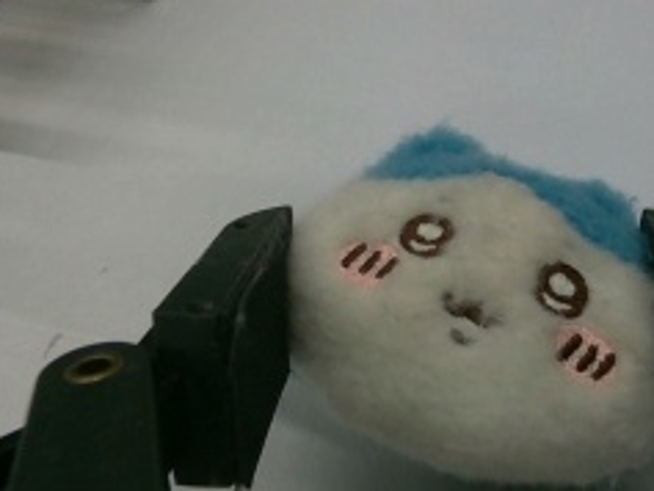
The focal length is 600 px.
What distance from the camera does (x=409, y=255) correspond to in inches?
3.06

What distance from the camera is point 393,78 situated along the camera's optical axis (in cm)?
16.2

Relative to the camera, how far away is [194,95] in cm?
17.3

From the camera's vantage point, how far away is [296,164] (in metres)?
0.15

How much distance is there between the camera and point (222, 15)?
0.19 m

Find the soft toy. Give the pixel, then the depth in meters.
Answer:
(478,326), 0.073 meters

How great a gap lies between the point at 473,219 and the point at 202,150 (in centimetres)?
10.1

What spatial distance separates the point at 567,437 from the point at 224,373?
40 millimetres

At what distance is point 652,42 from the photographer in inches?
5.95

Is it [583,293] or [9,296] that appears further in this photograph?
[9,296]

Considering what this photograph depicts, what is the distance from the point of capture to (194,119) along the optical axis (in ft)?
0.55

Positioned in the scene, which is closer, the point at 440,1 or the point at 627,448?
the point at 627,448

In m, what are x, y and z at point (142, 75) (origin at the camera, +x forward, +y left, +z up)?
(0.180, 0.053, 0.049)

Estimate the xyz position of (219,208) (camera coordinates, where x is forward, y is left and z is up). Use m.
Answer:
(0.153, 0.026, 0.009)

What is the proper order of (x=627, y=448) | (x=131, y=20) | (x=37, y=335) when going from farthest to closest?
1. (x=131, y=20)
2. (x=37, y=335)
3. (x=627, y=448)

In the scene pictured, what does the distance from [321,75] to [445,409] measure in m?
0.12

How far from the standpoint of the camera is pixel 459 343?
0.07m

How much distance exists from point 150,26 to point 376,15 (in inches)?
2.78
